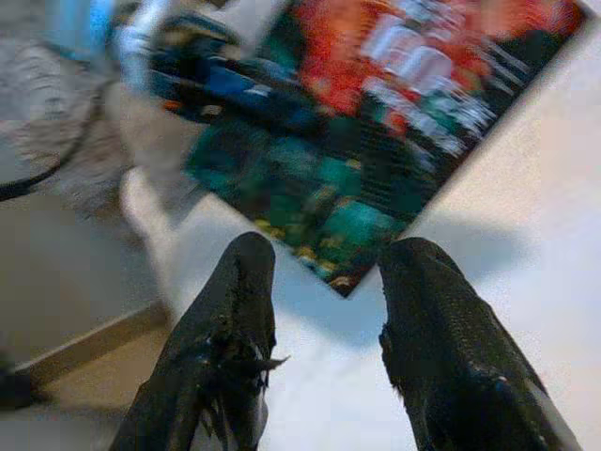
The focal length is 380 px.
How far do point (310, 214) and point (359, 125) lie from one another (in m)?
0.064

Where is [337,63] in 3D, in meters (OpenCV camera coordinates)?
(0.023, -0.096, 0.229)

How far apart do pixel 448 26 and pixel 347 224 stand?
4.79 inches

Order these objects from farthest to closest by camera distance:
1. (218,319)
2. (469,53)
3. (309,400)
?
(309,400) > (469,53) > (218,319)

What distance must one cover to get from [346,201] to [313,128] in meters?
0.050

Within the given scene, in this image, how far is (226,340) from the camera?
2.53 inches

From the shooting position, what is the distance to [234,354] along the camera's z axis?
6.4 cm

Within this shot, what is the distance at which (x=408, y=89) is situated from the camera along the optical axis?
8.47 inches

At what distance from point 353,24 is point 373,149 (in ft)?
0.240

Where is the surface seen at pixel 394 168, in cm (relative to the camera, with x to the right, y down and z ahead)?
(5.6, -3.2, 22.5)

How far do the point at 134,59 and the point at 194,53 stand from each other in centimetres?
3.6

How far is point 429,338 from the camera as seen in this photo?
0.222ft

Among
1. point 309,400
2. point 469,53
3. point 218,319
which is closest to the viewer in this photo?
point 218,319

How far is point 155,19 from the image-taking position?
0.726ft

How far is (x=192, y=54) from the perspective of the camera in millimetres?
238

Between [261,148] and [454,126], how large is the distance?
11.9cm

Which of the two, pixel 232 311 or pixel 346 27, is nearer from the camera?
pixel 232 311

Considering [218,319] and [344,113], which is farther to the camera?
[344,113]

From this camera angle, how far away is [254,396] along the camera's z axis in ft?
0.225

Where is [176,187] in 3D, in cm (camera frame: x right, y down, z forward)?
(-13.5, -4.0, 42.3)

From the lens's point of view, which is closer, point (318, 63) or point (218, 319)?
point (218, 319)

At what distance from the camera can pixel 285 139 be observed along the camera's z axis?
0.248 m

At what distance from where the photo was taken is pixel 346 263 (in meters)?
0.245
